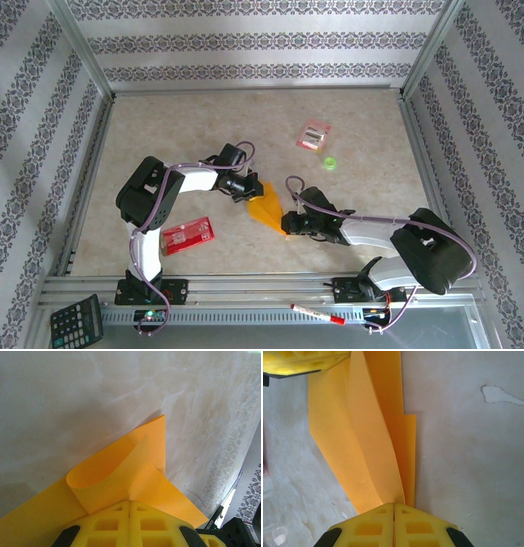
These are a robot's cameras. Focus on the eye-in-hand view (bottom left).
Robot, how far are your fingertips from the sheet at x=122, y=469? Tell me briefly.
The sheet at x=122, y=469 sits 3.1 cm from the gripper's fingertips.
